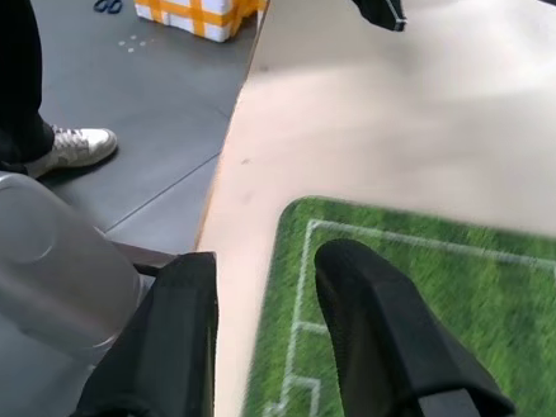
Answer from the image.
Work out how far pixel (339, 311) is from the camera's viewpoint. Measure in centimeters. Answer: Approximately 8.4 centimeters
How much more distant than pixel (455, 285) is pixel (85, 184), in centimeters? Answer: Approximately 75.7 centimeters
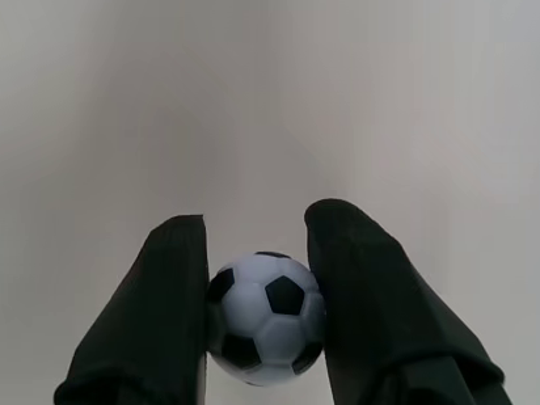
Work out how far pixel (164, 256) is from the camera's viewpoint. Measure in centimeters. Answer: Approximately 7.5 centimeters
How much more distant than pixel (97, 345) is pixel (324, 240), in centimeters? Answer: Approximately 2.1 centimeters
